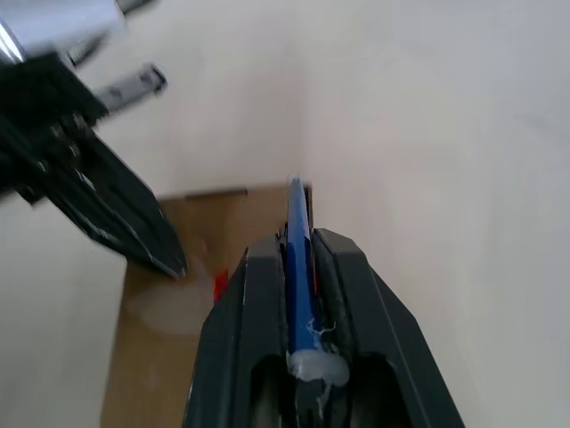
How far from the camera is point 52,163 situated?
13.6cm

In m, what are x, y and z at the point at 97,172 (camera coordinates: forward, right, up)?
(0.145, -0.075, 0.016)

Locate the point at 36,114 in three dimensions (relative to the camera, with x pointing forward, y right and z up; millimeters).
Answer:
(131, -90, 37)

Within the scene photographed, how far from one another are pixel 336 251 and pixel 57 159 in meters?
0.119

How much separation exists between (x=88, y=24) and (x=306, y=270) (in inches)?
4.51

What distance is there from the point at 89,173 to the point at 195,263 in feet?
0.191

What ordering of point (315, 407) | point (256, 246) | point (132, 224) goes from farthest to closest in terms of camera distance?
1. point (132, 224)
2. point (256, 246)
3. point (315, 407)

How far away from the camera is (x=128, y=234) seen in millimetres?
141

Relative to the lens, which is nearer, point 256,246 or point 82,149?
point 256,246

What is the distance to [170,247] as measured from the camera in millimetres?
150

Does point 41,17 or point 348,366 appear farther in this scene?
point 41,17

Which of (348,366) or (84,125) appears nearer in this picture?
(348,366)

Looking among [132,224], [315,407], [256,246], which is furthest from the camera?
[132,224]

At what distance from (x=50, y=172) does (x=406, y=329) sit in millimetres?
139

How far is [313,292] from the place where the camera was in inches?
2.85

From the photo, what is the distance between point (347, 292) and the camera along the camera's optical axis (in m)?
0.066

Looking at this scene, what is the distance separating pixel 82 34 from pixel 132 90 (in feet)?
0.135

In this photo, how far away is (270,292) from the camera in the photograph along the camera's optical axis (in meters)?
0.066

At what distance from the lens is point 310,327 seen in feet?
0.210

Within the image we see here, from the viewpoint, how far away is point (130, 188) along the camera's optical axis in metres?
0.149

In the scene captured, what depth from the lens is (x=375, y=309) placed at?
6.4 centimetres

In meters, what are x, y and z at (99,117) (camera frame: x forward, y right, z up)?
(0.146, -0.075, 0.040)
